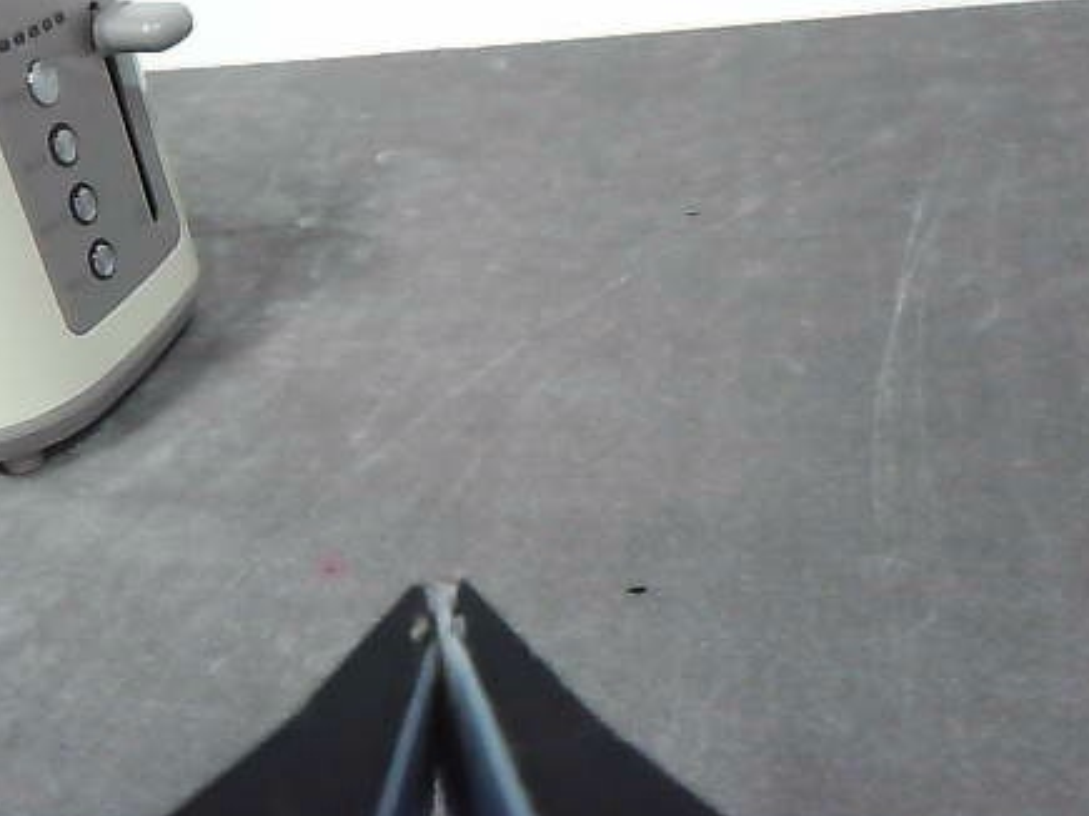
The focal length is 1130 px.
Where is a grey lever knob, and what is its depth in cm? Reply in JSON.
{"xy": [128, 23], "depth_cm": 37.5}
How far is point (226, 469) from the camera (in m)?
0.385
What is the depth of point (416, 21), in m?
0.775
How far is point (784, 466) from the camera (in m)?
0.344
